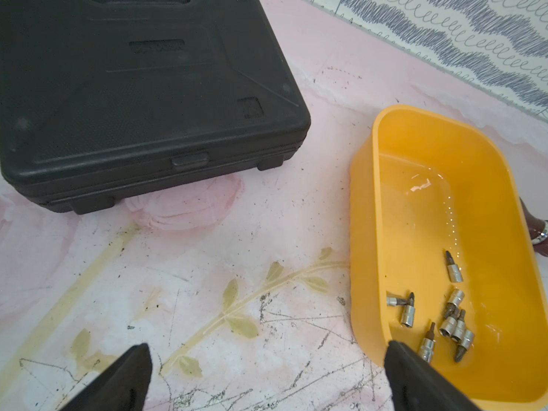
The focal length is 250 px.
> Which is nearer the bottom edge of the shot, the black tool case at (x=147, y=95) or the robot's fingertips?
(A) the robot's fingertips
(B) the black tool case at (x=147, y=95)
(A)
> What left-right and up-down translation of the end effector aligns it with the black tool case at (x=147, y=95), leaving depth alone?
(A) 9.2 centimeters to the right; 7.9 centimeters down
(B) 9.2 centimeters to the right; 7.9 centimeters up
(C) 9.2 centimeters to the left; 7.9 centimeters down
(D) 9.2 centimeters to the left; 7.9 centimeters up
(D)
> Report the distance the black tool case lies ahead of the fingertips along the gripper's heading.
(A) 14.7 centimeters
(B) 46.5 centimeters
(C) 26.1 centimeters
(A)
